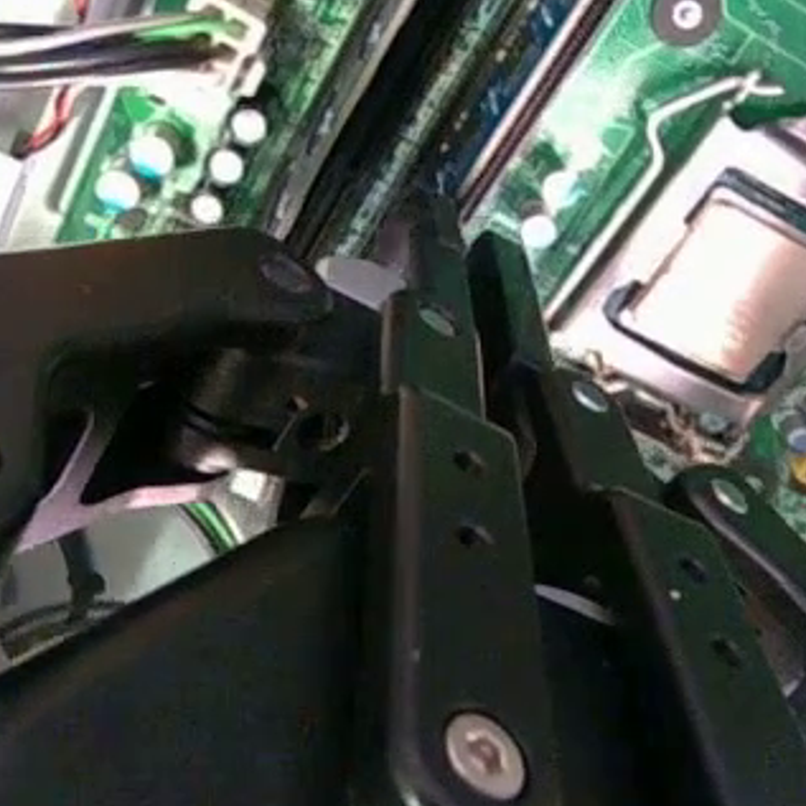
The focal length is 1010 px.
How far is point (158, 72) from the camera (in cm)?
14.4
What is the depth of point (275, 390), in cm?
11.6
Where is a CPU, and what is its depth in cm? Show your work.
Location: (741, 275)
Edges: (683, 363), (777, 217)
Apparent span = √((777 - 683)² + (363 - 217)²) = 174 px
Physical span ≈ 3.4 cm
Distance = focal length × physical span / apparent span = 1010 × 3.4 / 174 = 19.7 cm
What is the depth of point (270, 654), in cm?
7.4
